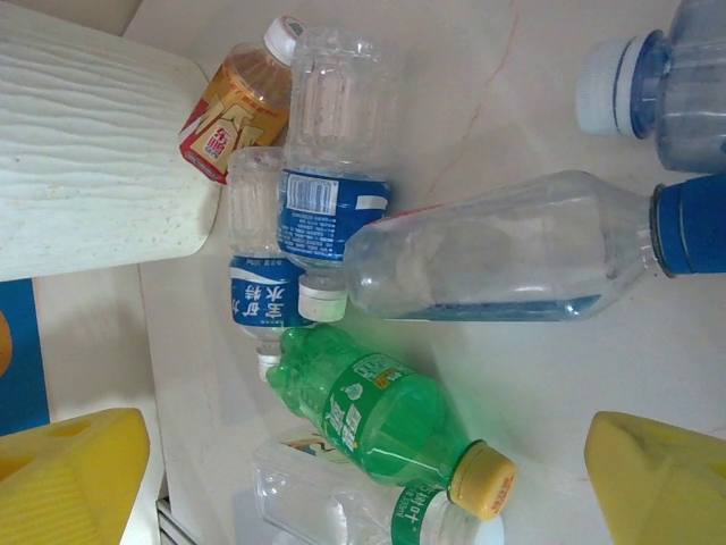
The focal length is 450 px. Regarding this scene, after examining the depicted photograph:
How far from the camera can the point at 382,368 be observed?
24.2 cm

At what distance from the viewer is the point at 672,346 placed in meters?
0.172

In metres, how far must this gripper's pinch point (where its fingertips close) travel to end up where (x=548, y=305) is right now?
0.095

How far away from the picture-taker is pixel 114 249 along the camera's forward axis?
0.414 meters

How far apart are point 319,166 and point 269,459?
18.9 cm

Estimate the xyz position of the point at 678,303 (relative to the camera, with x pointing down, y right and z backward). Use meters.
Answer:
(0.012, 0.122, -0.169)

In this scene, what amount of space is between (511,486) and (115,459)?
180 mm

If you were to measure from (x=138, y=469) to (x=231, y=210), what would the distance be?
22.6 centimetres

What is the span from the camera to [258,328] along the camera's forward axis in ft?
0.985

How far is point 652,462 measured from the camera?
74 millimetres

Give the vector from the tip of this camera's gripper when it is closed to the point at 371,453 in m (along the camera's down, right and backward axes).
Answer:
(0.057, 0.004, -0.129)

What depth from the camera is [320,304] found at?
269mm

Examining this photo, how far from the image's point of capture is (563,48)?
7.56 inches

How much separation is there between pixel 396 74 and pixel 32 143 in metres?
0.272

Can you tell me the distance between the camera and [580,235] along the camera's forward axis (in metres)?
0.151

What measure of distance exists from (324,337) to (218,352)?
24.8cm

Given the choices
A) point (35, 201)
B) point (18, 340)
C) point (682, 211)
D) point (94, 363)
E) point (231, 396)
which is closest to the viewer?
point (682, 211)

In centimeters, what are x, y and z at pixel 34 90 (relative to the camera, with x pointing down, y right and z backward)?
(-13.4, -23.9, -32.4)

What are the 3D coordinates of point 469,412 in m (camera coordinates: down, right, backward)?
(0.078, 0.060, -0.247)

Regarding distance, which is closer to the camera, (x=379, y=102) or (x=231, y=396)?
(x=379, y=102)

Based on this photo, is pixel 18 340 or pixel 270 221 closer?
pixel 270 221

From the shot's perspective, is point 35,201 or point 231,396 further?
point 231,396

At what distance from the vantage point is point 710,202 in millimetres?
130

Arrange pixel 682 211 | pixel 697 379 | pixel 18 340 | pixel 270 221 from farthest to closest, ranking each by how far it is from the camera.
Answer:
pixel 18 340 → pixel 270 221 → pixel 697 379 → pixel 682 211

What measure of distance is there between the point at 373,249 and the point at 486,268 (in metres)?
0.058

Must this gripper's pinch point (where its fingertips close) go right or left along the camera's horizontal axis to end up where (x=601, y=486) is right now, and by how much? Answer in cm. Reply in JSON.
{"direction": "right", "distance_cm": 4.8}

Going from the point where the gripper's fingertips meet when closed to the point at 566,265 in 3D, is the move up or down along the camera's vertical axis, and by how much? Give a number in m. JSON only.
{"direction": "up", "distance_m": 0.036}
